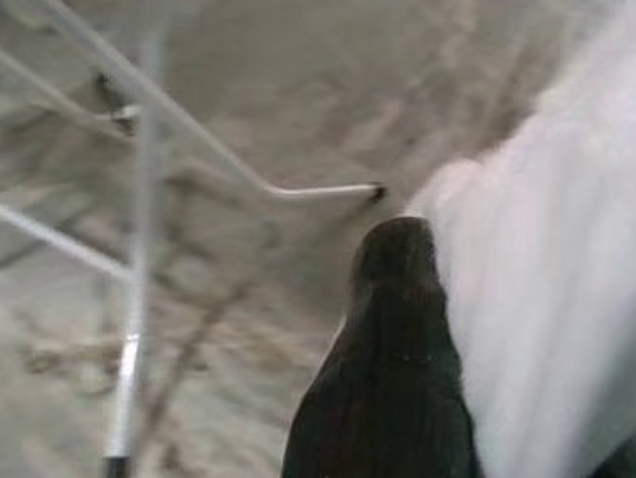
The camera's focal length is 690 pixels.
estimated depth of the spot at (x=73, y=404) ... 97.1 cm
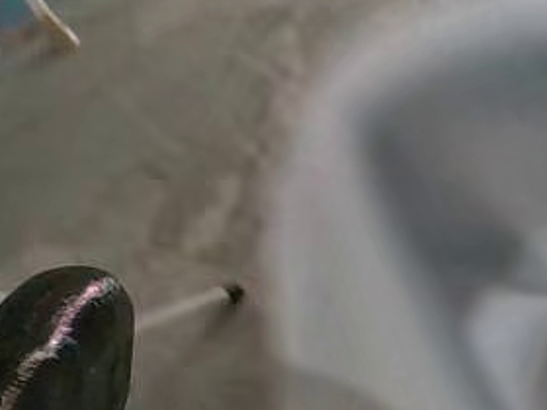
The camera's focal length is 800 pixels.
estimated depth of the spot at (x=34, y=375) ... 7.2 cm
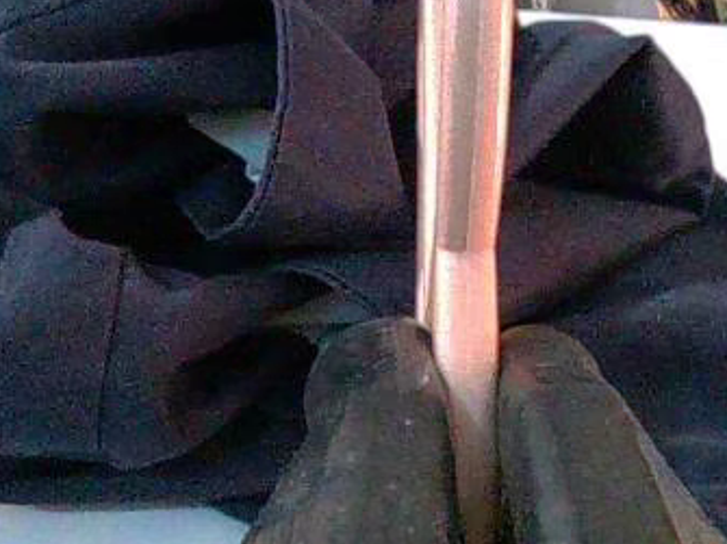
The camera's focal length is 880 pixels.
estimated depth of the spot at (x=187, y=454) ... 17.3 cm
